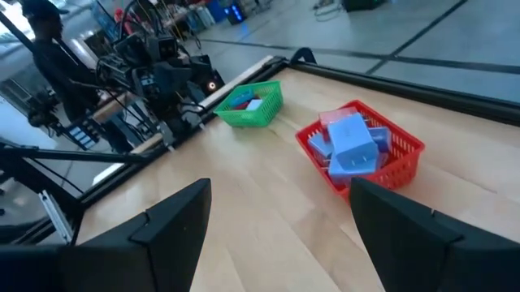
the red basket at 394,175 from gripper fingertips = 24.4cm.
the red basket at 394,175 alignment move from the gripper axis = Right by 14.6cm, then down by 8.4cm.
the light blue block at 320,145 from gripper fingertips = 29.0cm.
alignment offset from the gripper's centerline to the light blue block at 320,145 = Right by 7.8cm, then down by 8.1cm.
